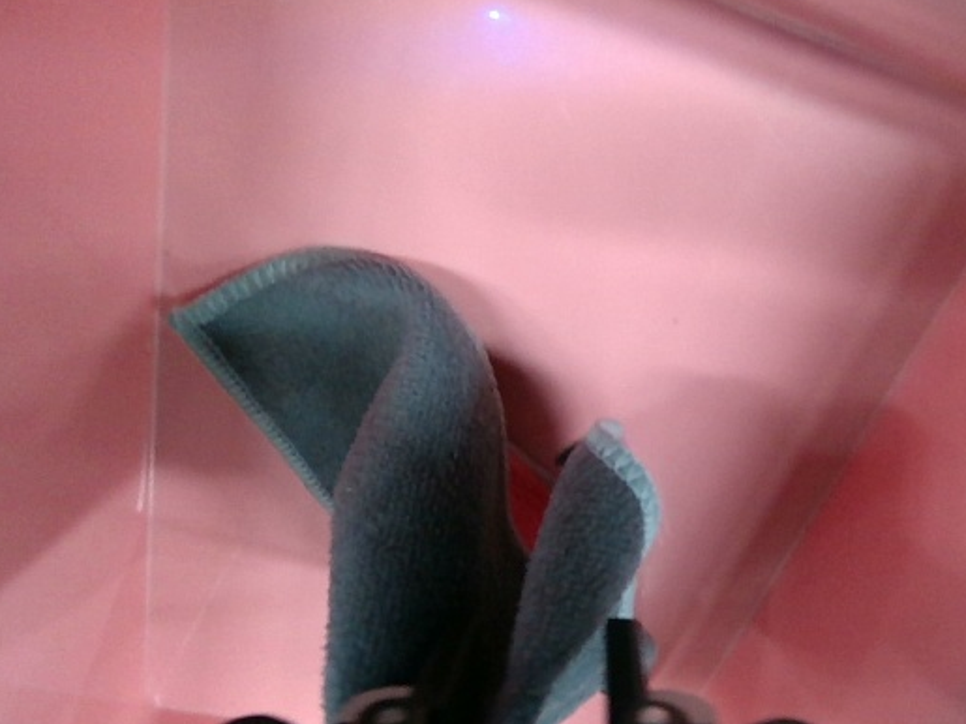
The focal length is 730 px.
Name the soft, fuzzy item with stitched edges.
A blue-grey cloth

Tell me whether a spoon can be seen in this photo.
No, there isn't one.

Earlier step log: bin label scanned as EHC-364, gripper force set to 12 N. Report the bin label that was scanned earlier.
The bin label scanned earlier was EHC-364.

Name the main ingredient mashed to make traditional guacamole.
Avocado

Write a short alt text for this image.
A gripper at the bottom edge with a crumpled blue-grey cloth against smooth pink surfaces.

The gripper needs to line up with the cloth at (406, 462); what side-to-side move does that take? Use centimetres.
3 left

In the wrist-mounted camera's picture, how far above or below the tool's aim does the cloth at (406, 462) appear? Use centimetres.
5 up

